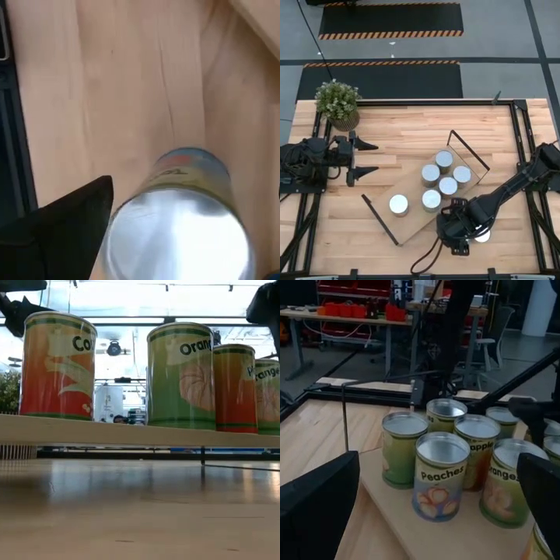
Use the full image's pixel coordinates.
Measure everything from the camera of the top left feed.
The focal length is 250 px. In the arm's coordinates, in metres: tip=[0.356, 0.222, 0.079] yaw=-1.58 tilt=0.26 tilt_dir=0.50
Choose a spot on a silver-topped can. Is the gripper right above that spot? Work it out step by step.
Silver-topped can: pixel (178, 232)
Spot straight below the gripper: (200, 183)
Gap right in the image ≈ -0.009 m
Gap up in the image ≈ -0.019 m
Image right, in the arm's axes = (cos(yaw), sin(yaw)) = (cos(-1.58), sin(-1.58)) = (-0.009, -1.000)
Image up, in the arm's axes = (-sin(yaw), cos(yaw)) = (1.000, -0.009)
Move = gap right × image right + gap up × image up = -0.009 × (-0.009, -1.000) + (-0.019) × (1.000, -0.009) = (-0.019, 0.009) m
Goal = tip + move = (0.356, 0.222) + (-0.019, 0.009) = (0.337, 0.231) m
Length of the move = √((-0.019)² + 0.009²) = 0.021 m
Lined up (within 0.02 m)? 0.021 ≥ 0.02, so no
